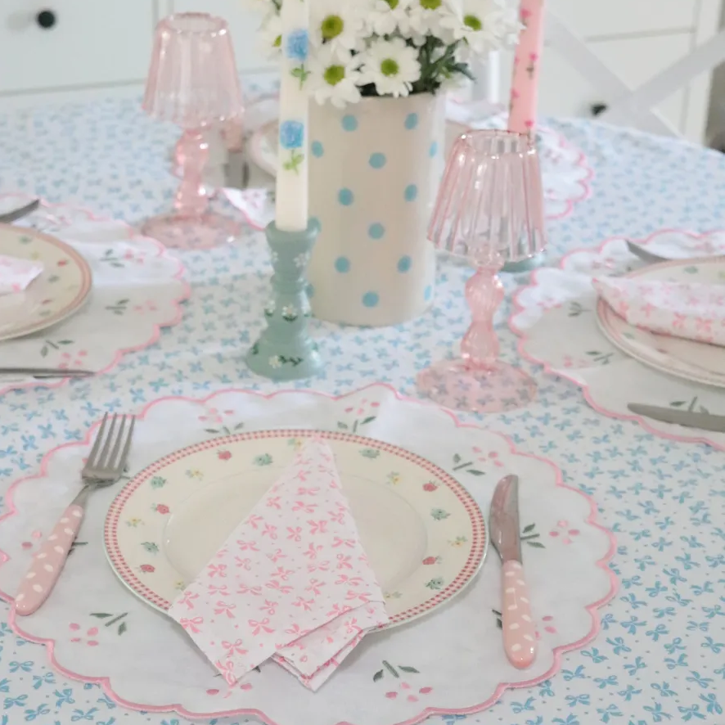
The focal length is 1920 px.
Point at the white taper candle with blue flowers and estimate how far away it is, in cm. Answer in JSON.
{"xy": [293, 96], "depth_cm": 154.4}
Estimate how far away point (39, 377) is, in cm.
160.2
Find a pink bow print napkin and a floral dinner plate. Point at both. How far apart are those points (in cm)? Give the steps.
Pink bow print napkin: pixel (288, 580), depth ~ 133.0 cm
Floral dinner plate: pixel (246, 465), depth ~ 146.9 cm
Gap across the image ~ 7.7 cm
Depth gap = 146.9 - 133.0 = 13.9 cm
Distance = sqrt(gap across the image**2 + depth gap**2) = sqrt(7.7**2 + 13.9**2) = 15.9 cm
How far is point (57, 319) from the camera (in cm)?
166.3
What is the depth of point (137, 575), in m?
1.341
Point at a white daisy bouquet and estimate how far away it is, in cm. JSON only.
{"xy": [384, 20], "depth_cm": 156.6}
